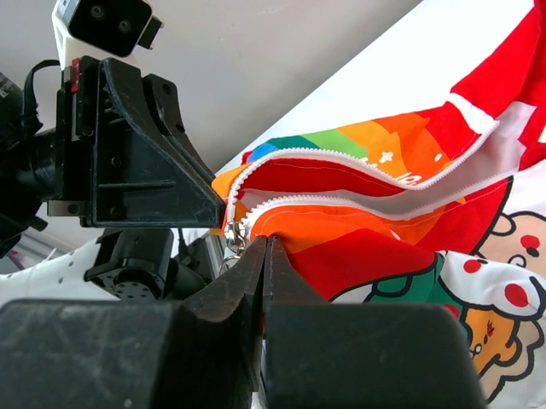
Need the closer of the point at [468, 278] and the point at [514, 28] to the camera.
point at [468, 278]
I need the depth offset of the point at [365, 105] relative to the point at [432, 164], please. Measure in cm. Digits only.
15.1
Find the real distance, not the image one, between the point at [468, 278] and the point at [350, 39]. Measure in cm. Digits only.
52.1
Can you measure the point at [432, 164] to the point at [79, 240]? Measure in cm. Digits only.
65.7
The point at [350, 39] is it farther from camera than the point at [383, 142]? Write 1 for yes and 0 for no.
1
